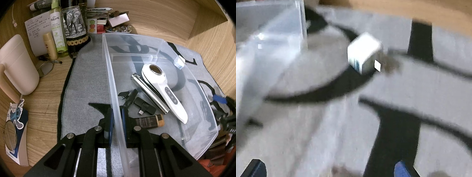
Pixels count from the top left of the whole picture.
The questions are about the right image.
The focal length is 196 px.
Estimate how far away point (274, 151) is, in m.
0.173
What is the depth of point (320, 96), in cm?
21.7
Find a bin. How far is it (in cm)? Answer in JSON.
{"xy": [268, 30], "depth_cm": 18.6}
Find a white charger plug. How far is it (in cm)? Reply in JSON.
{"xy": [364, 53], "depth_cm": 22.2}
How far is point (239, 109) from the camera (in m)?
0.207
